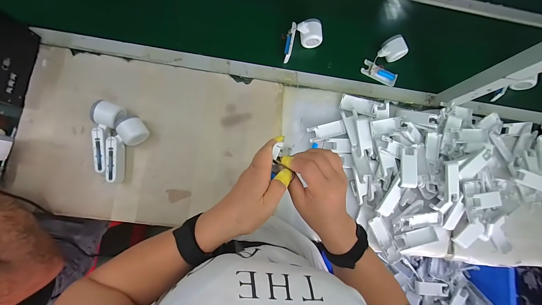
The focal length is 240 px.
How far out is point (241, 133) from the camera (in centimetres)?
61.9

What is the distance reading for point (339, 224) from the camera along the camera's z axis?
1.024ft

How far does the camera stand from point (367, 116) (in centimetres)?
62.9

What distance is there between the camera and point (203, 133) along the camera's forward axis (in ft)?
2.033

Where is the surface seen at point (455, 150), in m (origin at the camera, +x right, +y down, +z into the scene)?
(0.481, -0.005, 0.624)

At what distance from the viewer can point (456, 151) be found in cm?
62.1

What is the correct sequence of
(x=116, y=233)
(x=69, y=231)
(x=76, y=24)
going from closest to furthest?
1. (x=69, y=231)
2. (x=116, y=233)
3. (x=76, y=24)

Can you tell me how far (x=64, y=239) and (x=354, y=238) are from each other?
748 millimetres

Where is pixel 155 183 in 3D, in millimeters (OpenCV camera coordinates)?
(-281, 77, 583)

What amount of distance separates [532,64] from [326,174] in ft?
1.591

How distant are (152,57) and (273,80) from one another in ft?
1.041

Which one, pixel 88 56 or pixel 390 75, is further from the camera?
pixel 390 75

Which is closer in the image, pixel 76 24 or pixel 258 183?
pixel 258 183

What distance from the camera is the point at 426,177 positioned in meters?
0.583

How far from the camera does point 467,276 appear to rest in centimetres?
75.9

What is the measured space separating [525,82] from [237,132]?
0.792 m

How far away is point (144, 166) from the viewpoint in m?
0.585

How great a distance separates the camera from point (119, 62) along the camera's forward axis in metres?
0.600

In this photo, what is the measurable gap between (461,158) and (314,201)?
53.3cm

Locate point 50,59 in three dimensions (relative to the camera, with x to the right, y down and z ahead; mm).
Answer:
(-534, -225, 579)

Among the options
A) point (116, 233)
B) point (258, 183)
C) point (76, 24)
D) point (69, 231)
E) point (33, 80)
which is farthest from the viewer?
point (76, 24)

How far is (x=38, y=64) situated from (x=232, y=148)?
50.4cm

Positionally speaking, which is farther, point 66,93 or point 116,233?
point 116,233
